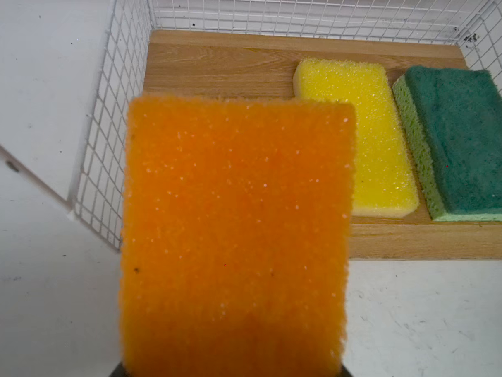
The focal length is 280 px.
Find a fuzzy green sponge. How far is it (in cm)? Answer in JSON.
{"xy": [473, 167], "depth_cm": 19.1}
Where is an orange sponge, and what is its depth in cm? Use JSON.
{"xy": [239, 171], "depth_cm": 8.0}
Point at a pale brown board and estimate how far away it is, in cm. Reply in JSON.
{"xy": [197, 64], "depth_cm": 23.5}
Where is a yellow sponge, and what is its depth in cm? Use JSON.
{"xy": [324, 79], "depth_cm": 21.1}
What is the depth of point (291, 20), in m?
0.28
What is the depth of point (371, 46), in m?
0.26
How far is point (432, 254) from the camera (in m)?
0.19
